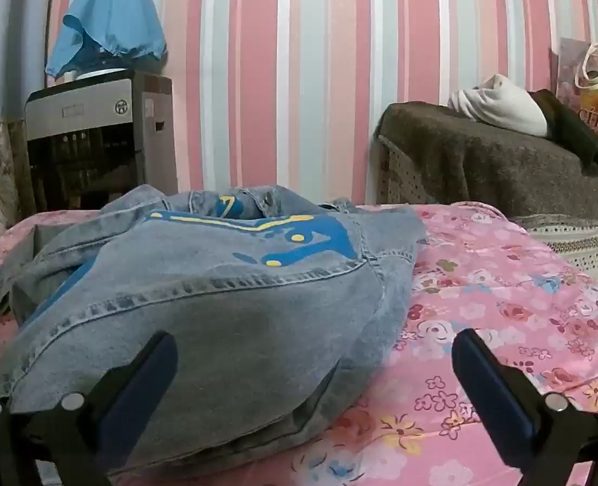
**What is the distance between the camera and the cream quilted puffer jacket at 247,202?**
The camera can't see the cream quilted puffer jacket from here.

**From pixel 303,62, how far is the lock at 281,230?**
I'd need a view that shows the lock, and this one doesn't.

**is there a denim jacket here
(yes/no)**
Yes.

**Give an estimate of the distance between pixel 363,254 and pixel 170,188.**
81.4 centimetres.

